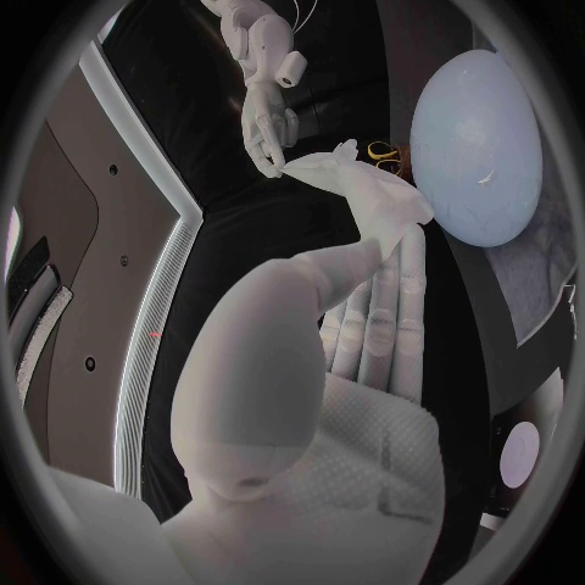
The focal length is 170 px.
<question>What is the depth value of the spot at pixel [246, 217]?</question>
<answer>113.7 cm</answer>
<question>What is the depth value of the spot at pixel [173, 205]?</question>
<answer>108.2 cm</answer>
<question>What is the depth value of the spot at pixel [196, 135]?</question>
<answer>91.4 cm</answer>
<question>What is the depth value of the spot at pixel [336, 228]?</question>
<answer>82.4 cm</answer>
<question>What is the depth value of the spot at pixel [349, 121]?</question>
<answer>82.8 cm</answer>
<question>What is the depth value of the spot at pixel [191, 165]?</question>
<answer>108.9 cm</answer>
